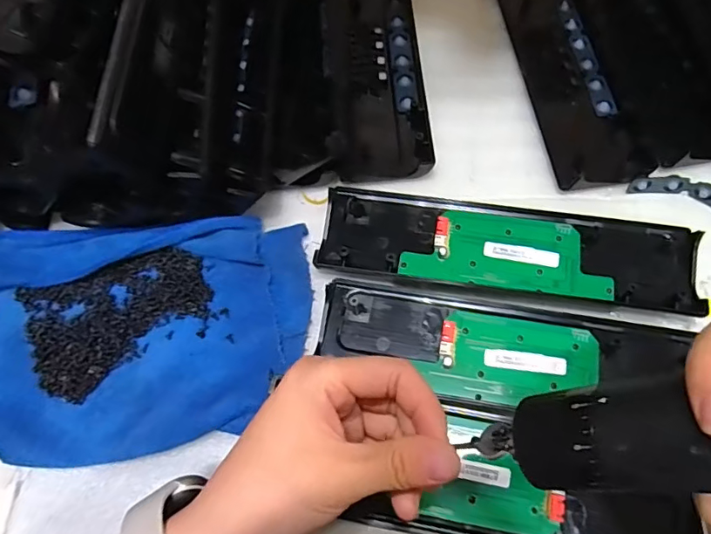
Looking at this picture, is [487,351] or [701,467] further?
[487,351]

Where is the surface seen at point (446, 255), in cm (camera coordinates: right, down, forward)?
(6.1, -0.7, 33.0)

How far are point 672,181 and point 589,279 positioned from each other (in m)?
0.101

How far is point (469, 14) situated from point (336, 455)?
0.375 meters

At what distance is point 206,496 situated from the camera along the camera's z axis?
8.78 inches

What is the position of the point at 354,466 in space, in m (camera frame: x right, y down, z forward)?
(0.001, 0.083, 0.212)

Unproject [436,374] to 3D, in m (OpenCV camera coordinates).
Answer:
(0.050, 0.065, 0.301)

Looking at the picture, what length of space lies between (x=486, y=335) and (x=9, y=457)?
285 mm

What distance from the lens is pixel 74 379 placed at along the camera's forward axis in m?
0.326

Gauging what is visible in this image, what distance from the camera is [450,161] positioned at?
1.221 feet

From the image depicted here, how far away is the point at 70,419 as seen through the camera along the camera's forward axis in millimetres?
319

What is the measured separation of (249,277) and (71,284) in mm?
117

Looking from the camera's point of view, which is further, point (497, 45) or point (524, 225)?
point (497, 45)

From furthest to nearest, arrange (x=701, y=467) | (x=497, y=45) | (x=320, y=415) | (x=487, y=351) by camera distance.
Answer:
(x=497, y=45)
(x=487, y=351)
(x=320, y=415)
(x=701, y=467)

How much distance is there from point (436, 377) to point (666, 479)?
0.550 feet

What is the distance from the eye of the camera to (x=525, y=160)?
1.210ft

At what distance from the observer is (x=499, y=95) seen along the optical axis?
392 millimetres

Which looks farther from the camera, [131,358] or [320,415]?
[131,358]

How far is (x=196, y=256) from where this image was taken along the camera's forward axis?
13.94 inches

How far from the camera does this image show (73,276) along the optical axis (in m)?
0.352

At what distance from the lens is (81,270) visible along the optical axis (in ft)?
1.156

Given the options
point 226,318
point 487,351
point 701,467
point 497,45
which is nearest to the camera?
point 701,467

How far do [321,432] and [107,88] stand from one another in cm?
21.0
